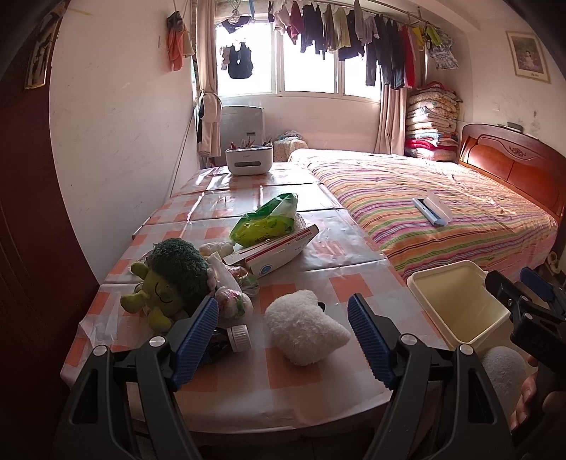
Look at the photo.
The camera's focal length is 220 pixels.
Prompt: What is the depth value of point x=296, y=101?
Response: 234.6 centimeters

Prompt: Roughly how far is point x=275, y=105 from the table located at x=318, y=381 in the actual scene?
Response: 284.6 centimeters

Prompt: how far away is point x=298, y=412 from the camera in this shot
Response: 16.5 centimeters

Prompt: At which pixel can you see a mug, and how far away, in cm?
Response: mug not visible

